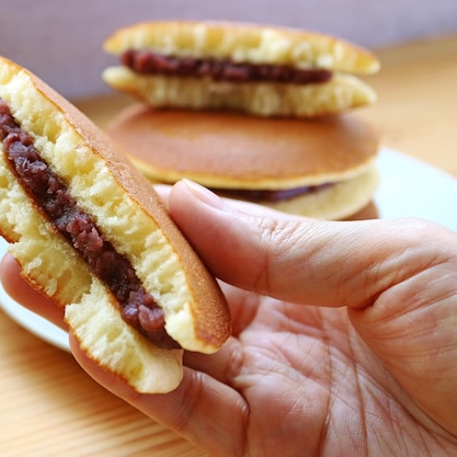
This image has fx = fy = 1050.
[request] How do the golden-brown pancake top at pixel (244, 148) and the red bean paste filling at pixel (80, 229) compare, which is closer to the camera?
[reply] The red bean paste filling
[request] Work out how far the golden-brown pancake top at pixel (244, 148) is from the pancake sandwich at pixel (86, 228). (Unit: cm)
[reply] 12.6 cm
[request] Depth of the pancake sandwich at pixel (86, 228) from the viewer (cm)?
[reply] 25.1 cm
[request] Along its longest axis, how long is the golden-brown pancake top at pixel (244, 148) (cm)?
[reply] 9.4 cm
